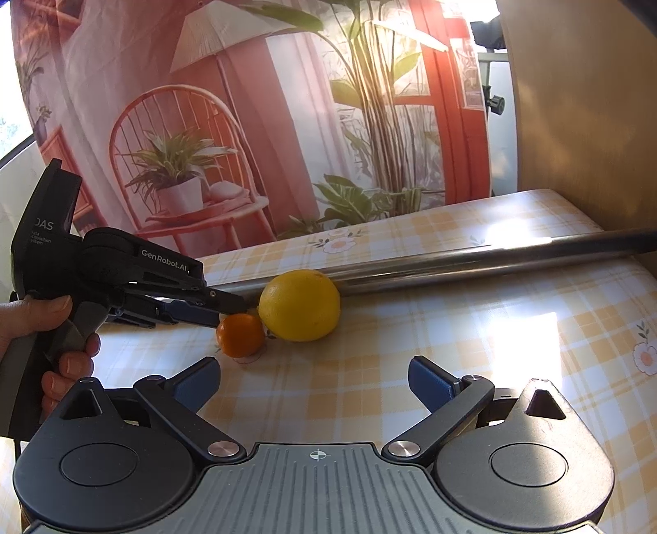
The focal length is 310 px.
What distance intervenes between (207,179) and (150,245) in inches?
22.15

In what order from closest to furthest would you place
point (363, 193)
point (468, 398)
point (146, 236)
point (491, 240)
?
point (468, 398) → point (491, 240) → point (363, 193) → point (146, 236)

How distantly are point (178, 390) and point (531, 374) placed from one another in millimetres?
199

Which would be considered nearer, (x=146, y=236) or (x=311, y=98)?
(x=311, y=98)

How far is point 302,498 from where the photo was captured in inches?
1.64

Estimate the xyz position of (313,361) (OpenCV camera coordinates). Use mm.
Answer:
(-2, 55, 225)

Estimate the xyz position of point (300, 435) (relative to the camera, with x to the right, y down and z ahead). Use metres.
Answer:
(-0.009, 0.093, 0.178)

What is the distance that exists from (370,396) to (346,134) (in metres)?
0.524

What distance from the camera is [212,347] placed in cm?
26.7

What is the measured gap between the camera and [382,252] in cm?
31.3

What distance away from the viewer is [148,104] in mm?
542

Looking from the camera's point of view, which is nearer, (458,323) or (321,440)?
(321,440)

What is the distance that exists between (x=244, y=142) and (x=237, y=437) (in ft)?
1.944

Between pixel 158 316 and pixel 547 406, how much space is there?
0.896ft

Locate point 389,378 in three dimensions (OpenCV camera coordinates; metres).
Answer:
(0.049, 0.061, 0.194)

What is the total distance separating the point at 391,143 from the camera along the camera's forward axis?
0.545 meters

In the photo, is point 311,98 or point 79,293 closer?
point 79,293

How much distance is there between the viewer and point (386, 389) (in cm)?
18.8

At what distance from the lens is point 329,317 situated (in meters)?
0.221

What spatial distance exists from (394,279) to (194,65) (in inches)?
23.85

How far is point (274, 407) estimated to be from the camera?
0.658 ft

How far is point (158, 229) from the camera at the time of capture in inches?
30.57

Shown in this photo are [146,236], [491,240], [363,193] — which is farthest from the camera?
[146,236]
